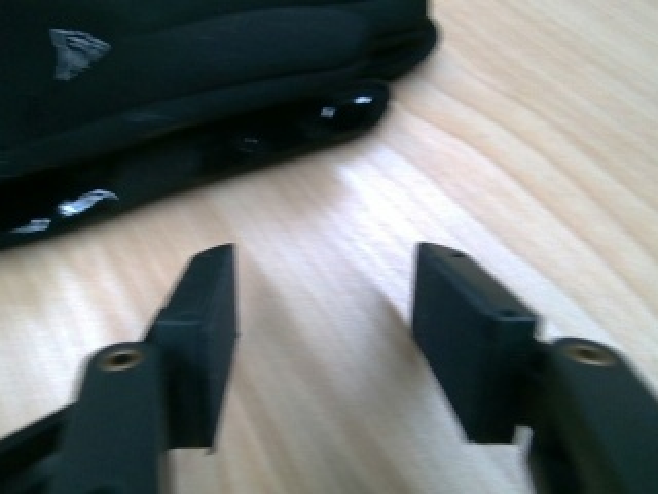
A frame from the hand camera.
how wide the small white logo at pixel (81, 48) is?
1.2 cm
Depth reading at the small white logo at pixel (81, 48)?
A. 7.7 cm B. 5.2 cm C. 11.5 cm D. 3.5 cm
C. 11.5 cm
